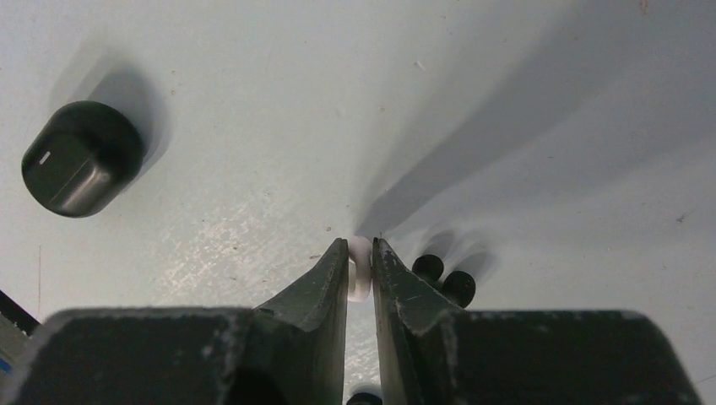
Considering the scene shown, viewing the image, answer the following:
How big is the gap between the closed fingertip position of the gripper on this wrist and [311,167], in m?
0.038

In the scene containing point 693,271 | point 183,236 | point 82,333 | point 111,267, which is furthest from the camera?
point 111,267

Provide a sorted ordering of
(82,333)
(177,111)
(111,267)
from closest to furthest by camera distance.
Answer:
(82,333), (177,111), (111,267)

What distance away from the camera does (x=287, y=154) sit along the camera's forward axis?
0.498 ft

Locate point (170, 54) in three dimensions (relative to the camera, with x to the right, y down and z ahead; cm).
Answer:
(-7.7, -6.1, 14.6)

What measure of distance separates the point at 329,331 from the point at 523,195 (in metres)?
0.099

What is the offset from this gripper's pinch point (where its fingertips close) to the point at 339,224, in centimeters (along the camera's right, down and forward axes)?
(-0.9, -0.8, 1.0)

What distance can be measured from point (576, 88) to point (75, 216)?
8.60 inches

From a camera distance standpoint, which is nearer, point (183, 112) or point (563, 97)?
point (563, 97)

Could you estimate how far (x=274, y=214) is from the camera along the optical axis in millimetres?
166

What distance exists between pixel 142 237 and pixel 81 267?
62 millimetres

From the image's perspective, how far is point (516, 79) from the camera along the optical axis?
11.9cm

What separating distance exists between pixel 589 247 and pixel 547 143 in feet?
0.146

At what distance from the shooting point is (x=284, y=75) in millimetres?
138

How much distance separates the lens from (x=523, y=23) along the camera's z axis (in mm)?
112

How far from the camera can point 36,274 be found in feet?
0.766

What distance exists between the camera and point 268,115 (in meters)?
0.146

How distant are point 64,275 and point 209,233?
0.124 meters

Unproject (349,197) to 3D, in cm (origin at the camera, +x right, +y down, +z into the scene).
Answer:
(-0.5, -0.3, 15.2)

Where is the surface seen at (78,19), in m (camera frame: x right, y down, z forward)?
(-0.118, -0.077, 0.150)

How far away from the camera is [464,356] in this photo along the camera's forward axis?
0.032 meters

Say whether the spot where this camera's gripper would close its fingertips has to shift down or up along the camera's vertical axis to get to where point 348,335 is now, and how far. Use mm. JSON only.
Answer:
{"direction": "down", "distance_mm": 50}

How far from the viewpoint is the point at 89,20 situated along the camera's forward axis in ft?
0.488

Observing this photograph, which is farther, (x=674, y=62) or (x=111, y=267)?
(x=111, y=267)

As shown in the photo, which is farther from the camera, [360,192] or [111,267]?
[111,267]

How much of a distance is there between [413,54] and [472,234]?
7.2 cm

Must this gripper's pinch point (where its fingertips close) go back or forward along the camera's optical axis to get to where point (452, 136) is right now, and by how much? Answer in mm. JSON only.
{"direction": "back", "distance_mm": 18}
